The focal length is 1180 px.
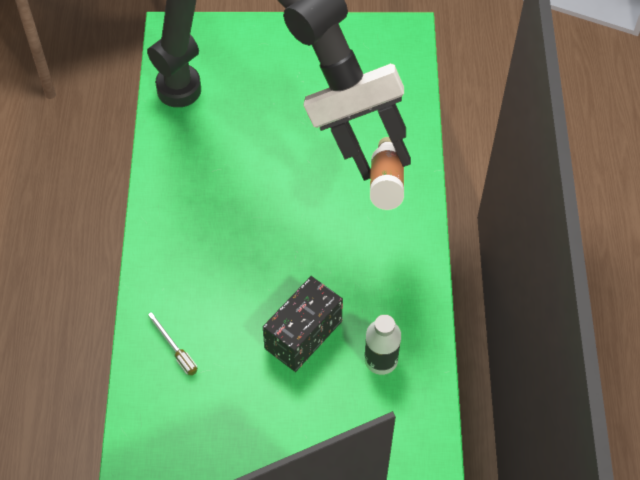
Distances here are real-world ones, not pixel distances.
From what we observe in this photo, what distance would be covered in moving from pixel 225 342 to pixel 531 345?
60.0 centimetres

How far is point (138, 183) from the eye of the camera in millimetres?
2057

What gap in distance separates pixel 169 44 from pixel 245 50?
24.1cm

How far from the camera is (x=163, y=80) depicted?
2.131m

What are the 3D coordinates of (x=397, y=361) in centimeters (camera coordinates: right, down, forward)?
(12.2, 19.2, 186.9)

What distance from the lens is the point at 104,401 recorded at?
2653mm

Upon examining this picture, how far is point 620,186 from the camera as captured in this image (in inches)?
116.40

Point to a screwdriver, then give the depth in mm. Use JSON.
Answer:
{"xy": [179, 353], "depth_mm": 1867}

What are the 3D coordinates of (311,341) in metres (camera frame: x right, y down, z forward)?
(-0.013, 0.158, 1.844)

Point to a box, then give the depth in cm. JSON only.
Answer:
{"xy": [303, 323], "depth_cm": 182.5}

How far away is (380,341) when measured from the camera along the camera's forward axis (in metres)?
1.788

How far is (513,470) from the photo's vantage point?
7.739 ft

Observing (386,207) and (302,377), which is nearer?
(386,207)

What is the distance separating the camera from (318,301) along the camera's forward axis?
184.5 cm

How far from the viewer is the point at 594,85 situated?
10.246ft

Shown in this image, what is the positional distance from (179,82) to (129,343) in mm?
495

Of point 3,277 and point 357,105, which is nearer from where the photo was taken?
point 357,105

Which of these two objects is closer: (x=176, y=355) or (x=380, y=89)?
(x=380, y=89)

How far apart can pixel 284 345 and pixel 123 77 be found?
151.8cm
